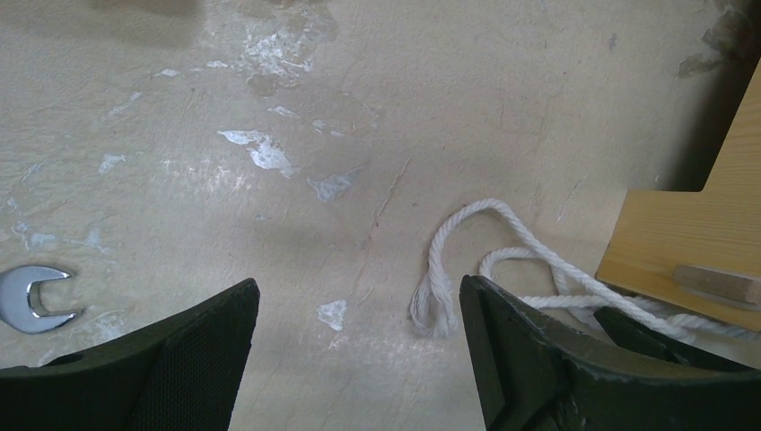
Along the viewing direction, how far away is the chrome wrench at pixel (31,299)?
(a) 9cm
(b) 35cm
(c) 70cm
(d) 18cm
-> (d) 18cm
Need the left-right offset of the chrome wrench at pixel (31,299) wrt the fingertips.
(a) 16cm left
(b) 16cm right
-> (a) 16cm left
